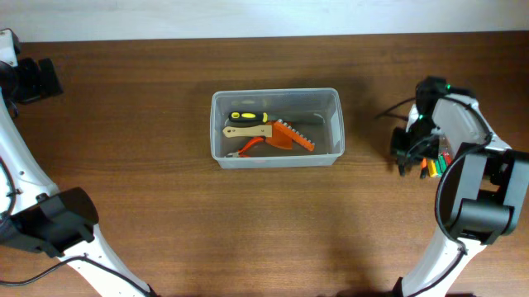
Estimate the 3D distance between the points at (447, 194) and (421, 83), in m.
0.349
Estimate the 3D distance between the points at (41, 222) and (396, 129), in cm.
71.8
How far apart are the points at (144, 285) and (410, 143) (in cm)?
61.3
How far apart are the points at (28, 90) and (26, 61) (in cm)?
4.9
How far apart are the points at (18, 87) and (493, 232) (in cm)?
75.5
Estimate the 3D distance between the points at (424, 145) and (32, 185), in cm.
71.4
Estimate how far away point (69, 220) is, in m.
0.506
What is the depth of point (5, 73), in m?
0.568
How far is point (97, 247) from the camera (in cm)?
57.4
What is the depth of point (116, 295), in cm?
62.5
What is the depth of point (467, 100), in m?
0.659
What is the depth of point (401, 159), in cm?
86.1
